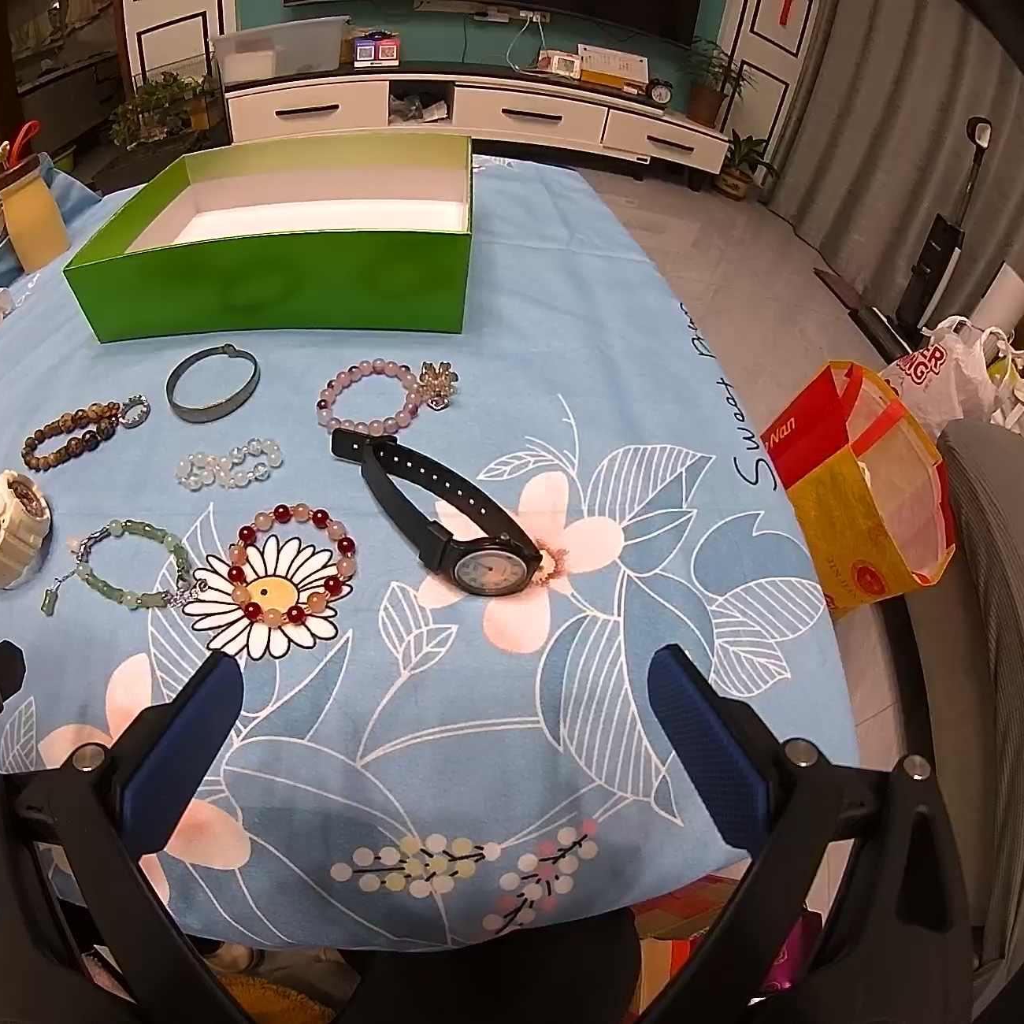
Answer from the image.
Operator: To get to the black watch, which way along the depth axis does the orange-red bag at (857,464) move, closer to the camera or farther from it? Format: JSON
Robot: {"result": "closer"}
Operator: Looking at the picture, would you say the black watch is left or right of the orange-red bag at (857,464)? Format: JSON
Robot: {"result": "left"}
Operator: in the photo, does the green box at (328,232) have to go down or up to get to the black watch? Format: JSON
Robot: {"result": "down"}
Operator: In the photo, is the green box at (328,232) further right or further left than the orange-red bag at (857,464)? Format: JSON
Robot: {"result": "left"}
